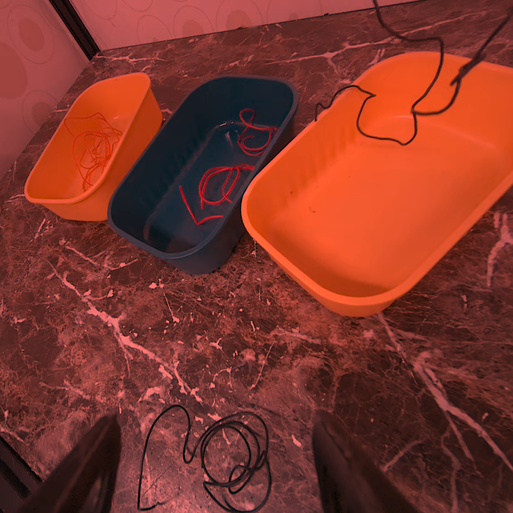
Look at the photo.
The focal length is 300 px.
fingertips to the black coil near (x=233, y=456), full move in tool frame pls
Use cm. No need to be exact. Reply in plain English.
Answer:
2 centimetres right, 16 centimetres down and 9 centimetres forward from the fingertips.
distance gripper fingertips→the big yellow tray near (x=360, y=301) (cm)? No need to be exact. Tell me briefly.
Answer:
Around 15 centimetres to the big yellow tray near (x=360, y=301).
